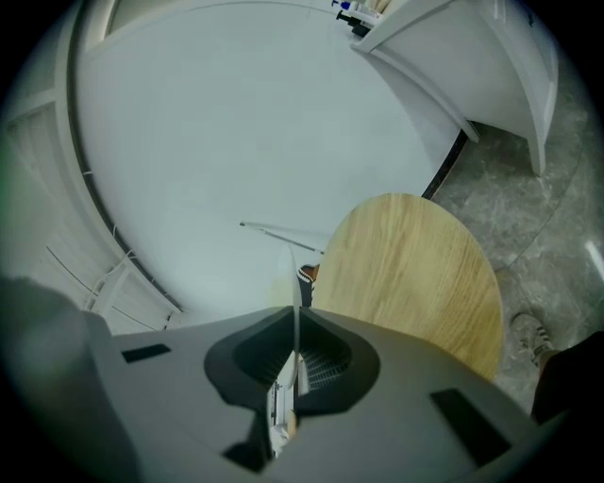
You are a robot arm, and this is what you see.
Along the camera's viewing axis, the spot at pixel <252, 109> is 456 mm out.
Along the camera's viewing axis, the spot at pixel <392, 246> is 229 mm out.
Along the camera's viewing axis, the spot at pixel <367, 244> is 307 mm out.
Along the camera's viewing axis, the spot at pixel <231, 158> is 596 mm out.
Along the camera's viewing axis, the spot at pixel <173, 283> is 1584 mm out.
